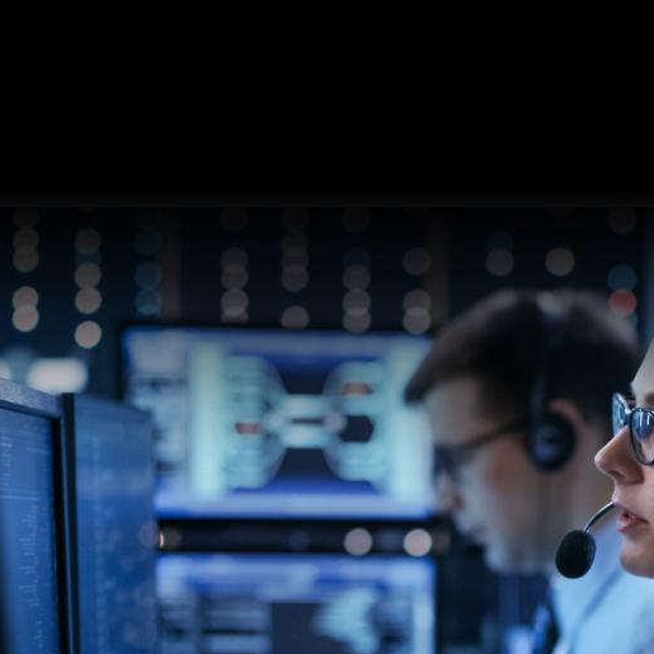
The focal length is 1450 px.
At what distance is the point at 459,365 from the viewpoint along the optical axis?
205 cm

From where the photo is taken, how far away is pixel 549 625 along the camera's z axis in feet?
6.48

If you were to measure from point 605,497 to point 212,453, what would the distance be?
25.7 inches

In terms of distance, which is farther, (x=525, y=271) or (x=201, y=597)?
(x=525, y=271)

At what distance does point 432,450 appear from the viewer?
2.31m

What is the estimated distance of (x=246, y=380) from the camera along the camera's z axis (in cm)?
230

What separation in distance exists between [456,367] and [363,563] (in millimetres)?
387

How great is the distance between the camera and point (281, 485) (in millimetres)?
2311

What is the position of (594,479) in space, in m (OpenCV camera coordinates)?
(0.37, 0.21, 1.97)

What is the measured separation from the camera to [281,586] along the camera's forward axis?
225 cm

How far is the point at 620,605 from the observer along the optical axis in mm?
1768

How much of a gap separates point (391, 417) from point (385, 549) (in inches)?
8.8

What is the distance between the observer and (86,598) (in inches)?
52.2

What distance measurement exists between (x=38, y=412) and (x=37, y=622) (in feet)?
0.55

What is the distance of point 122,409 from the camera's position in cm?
149

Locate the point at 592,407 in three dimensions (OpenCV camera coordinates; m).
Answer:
(0.36, 0.11, 1.97)

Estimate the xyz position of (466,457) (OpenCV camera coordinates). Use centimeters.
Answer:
(20, 19, 205)

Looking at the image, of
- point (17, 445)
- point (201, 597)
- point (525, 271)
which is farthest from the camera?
point (525, 271)

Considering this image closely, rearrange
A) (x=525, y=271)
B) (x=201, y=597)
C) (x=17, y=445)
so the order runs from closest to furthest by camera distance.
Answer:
1. (x=17, y=445)
2. (x=201, y=597)
3. (x=525, y=271)

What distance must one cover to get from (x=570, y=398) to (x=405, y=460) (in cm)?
42

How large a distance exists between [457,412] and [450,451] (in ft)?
0.21

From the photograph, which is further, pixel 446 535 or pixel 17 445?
pixel 446 535
